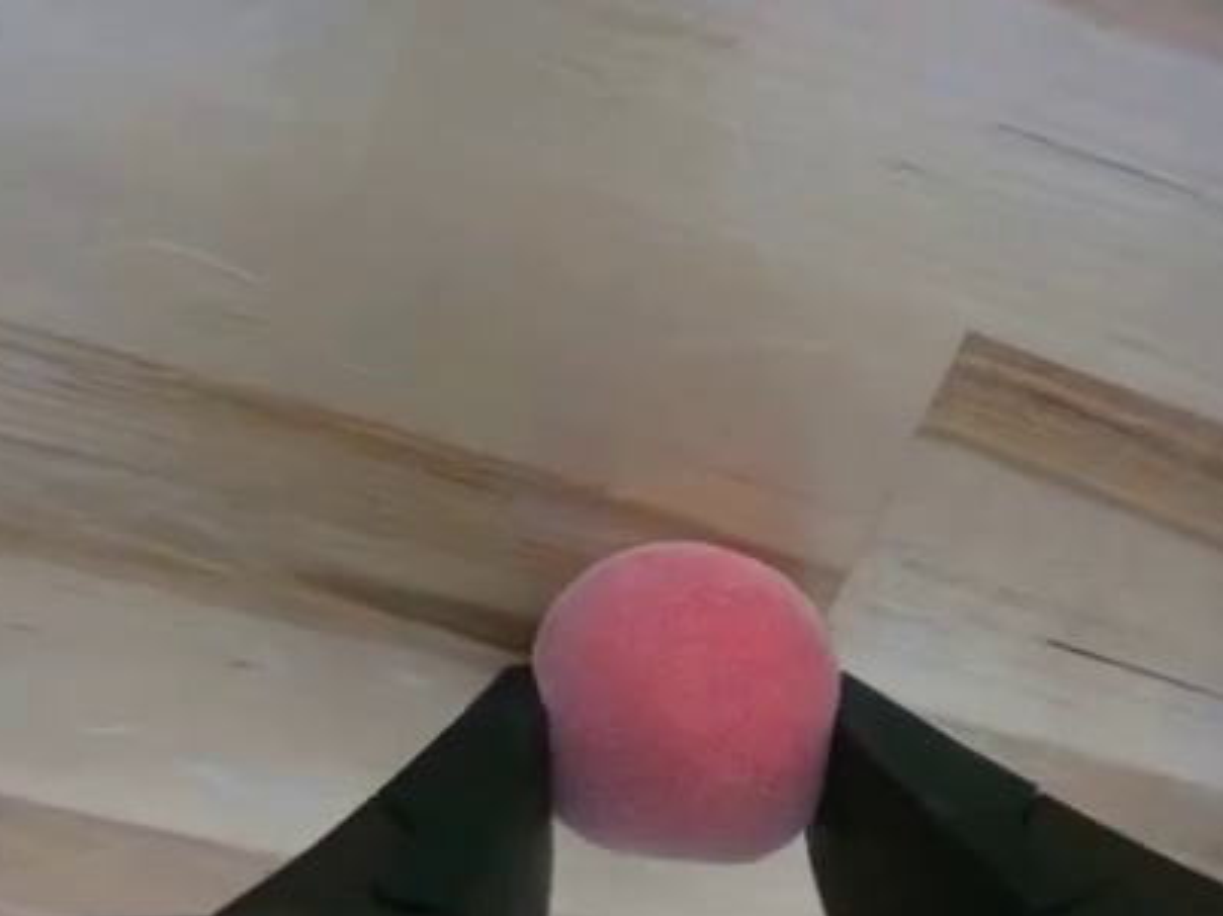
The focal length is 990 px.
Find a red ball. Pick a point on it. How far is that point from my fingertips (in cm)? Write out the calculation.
Where the fingertips would meet: at (700, 706), depth ≈ 10.9 cm
Red ball: at (687, 671), depth ≈ 8.8 cm
Ahead = object depth - fingertip depth = 8.8 - 10.9 = -2.1 cm
Right of the fingertips ≈ -0.3 cm
Down from the fingertips ≈ -0.7 cm
Straight-line distance = √(ahead² + right² + down²) = √((-2.1)² + (-0.3)² + (-0.7)²) = 2.2 cm
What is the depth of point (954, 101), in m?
0.089
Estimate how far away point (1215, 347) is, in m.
0.100
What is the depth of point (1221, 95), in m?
0.090
